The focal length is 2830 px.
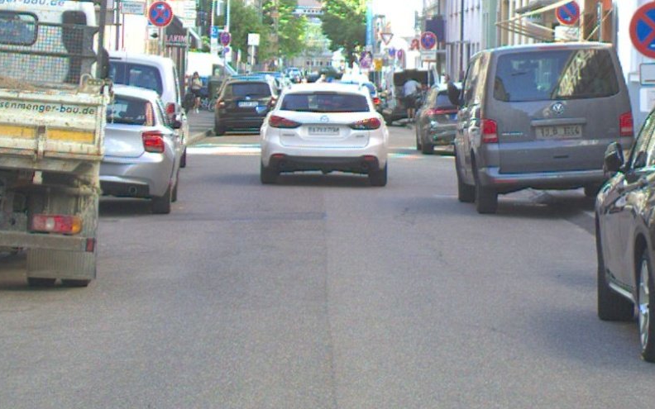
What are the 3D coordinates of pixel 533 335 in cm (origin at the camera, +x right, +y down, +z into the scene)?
(124, 78, 1704)

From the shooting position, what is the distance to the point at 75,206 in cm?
2046

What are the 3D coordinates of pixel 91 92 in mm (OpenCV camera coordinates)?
(-1932, -914, 23134)

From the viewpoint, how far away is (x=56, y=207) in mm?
20419

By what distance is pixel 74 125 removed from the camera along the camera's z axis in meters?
19.2

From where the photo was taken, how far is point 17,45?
2350 cm

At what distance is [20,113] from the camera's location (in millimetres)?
19175

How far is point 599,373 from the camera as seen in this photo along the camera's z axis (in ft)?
50.0

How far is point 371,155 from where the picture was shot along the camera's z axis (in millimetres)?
39448

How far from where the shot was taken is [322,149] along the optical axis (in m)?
39.4

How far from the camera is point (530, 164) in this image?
32607mm

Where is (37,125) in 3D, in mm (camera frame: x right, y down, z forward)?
(-1966, -534, 19188)
